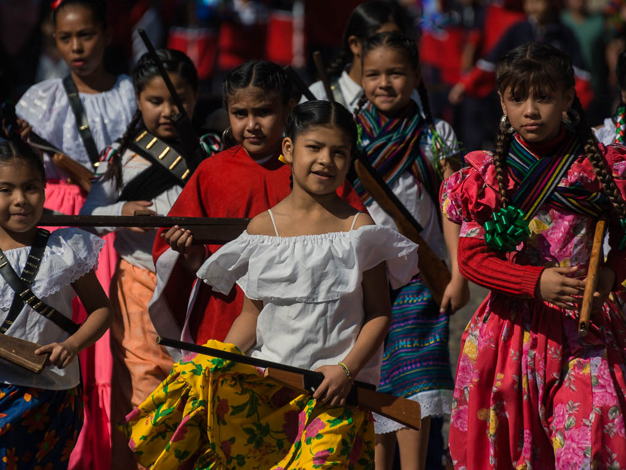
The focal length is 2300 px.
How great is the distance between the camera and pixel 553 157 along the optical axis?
8152 mm

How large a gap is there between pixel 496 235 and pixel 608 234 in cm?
109

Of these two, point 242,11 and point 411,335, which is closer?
point 411,335

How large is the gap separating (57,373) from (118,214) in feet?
4.91

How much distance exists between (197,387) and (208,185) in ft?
6.17

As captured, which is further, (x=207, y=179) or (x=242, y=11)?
(x=242, y=11)

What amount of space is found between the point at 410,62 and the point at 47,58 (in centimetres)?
1614

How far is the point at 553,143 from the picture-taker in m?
8.21

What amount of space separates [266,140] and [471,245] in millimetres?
1368

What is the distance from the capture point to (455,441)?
27.4ft

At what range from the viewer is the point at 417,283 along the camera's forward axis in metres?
10.4

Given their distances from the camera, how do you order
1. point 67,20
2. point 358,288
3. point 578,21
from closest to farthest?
point 358,288, point 67,20, point 578,21

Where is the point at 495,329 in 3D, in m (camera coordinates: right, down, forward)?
(0.66, 0.34, 8.28)

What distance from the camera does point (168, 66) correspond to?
35.4 feet

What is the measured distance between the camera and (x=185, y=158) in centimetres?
1058

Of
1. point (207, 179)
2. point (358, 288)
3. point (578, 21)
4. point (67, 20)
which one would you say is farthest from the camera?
point (578, 21)

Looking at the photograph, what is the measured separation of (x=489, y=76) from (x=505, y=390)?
15.8m

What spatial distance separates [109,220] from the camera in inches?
354

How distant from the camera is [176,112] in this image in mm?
10646

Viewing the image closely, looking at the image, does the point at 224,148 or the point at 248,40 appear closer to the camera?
the point at 224,148

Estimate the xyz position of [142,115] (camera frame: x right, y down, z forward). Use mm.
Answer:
(-801, -560, 10809)

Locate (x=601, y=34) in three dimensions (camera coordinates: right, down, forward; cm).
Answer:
(358, -249, 2847)

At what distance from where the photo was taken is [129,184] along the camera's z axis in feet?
34.6
